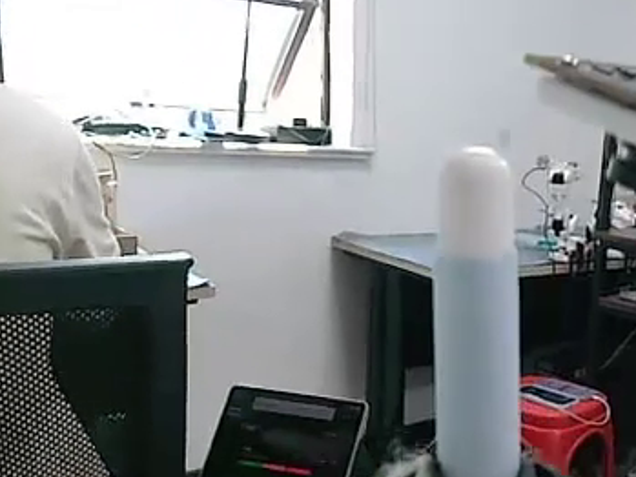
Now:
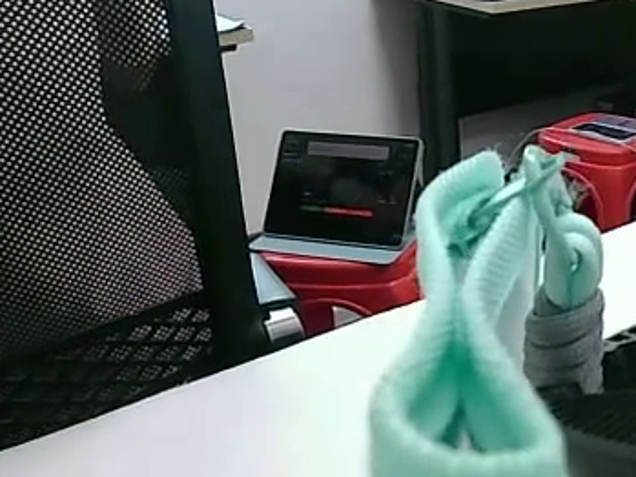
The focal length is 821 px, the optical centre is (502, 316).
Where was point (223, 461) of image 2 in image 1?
out of view
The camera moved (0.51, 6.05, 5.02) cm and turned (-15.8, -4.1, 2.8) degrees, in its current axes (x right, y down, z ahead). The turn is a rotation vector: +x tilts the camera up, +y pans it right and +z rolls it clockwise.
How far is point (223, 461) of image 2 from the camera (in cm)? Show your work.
Same point in image 1: out of view, so can't triangulate
Estimated depth ≈ 36.5 cm
